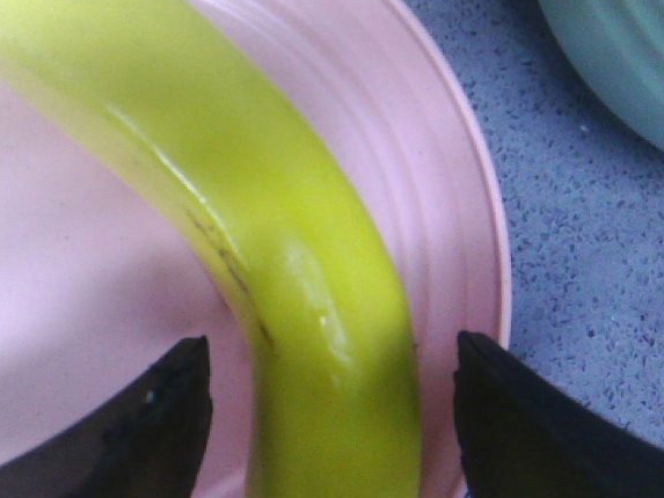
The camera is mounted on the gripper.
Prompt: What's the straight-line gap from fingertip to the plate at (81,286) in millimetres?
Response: 67

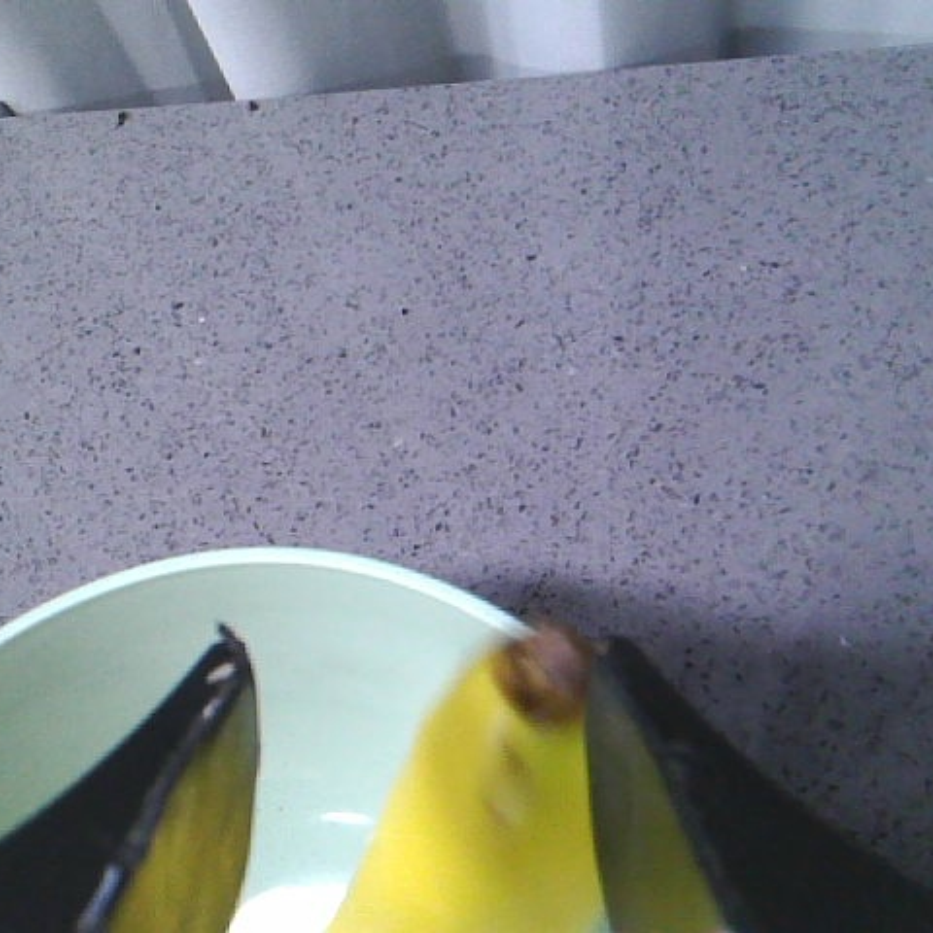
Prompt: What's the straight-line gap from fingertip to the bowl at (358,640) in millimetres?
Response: 89

